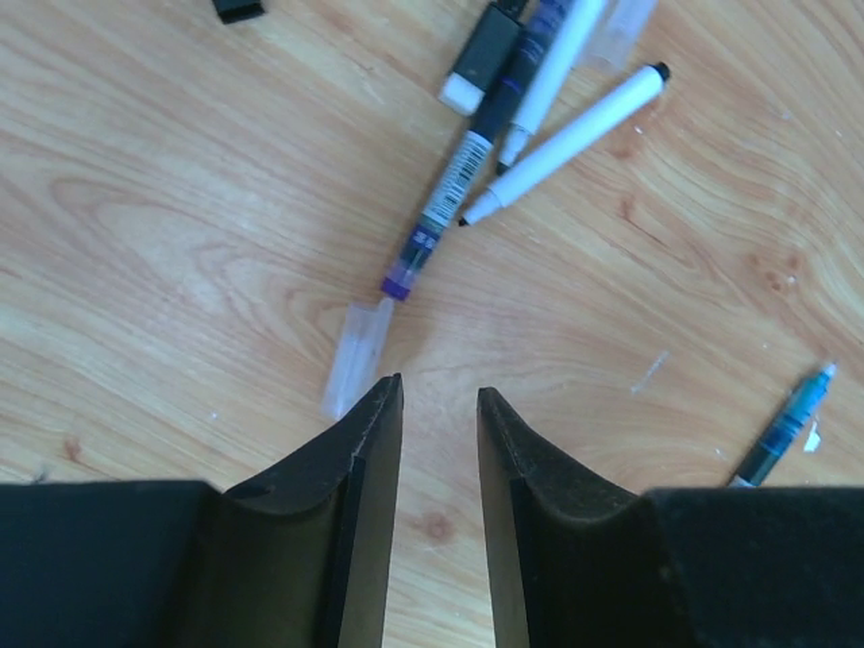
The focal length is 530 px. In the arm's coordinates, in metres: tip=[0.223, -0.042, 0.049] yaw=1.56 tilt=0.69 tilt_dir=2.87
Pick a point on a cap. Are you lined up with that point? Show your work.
Cap: pixel (367, 323)
Where the gripper would land if it went straight down: (415, 357)
Error right in the picture ≈ -0.017 m
Error up in the picture ≈ 0.013 m
Picture right, in the arm's axes = (cos(yaw), sin(yaw)) = (cos(1.56), sin(1.56)) = (0.011, 1.000)
Picture up, in the arm's axes = (-sin(yaw), cos(yaw)) = (-1.000, 0.011)
Move = error right · picture right + error up · picture up = -0.017 · (0.011, 1.000) + 0.013 · (-1.000, 0.011) = (-0.013, -0.017) m
Target = tip + move = (0.223, -0.042) + (-0.013, -0.017) = (0.210, -0.059) m
Length of the move = √((-0.013)² + (-0.017)²) = 0.021 m
Lined up (within 0.02 m)? 0.021 ≥ 0.02, so no
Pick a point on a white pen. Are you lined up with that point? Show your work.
White pen: pixel (645, 84)
Where the gripper would land if it went straight down: (415, 357)
Error right in the picture ≈ 0.073 m
Error up in the picture ≈ 0.093 m
Picture right, in the arm's axes = (cos(yaw), sin(yaw)) = (cos(1.56), sin(1.56)) = (0.011, 1.000)
Picture up, in the arm's axes = (-sin(yaw), cos(yaw)) = (-1.000, 0.011)
Move = error right · picture right + error up · picture up = 0.073 · (0.011, 1.000) + 0.093 · (-1.000, 0.011) = (-0.092, 0.074) m
Target = tip + move = (0.223, -0.042) + (-0.092, 0.074) = (0.131, 0.032) m
Length of the move = √((-0.092)² + 0.074²) = 0.118 m
Lined up (within 0.02 m)? 0.118 ≥ 0.02, so no
